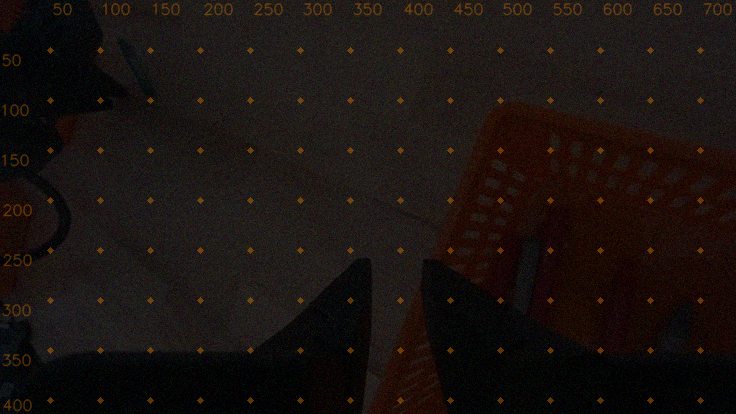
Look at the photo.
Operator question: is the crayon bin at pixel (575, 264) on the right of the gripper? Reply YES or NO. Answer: YES.
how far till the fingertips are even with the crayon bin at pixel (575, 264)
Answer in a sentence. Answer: The crayon bin at pixel (575, 264) lies ahead of the gripper tips, along the gripper axis, by 45 millimetres.
